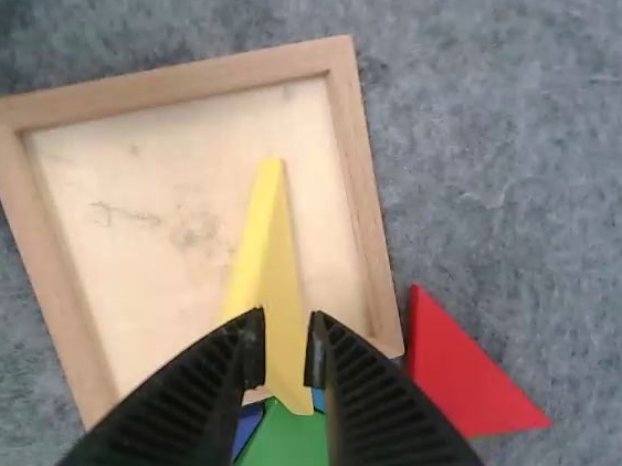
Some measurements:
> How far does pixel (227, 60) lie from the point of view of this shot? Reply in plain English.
Approximately 167 millimeters.
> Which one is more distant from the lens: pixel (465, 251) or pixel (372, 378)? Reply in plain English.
Pixel (465, 251) is further away.
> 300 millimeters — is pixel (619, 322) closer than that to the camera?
Yes
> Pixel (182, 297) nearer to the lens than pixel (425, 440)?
No
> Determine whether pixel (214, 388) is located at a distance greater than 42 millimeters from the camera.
Yes
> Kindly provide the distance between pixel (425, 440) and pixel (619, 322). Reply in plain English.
Straight line: 205 millimeters.
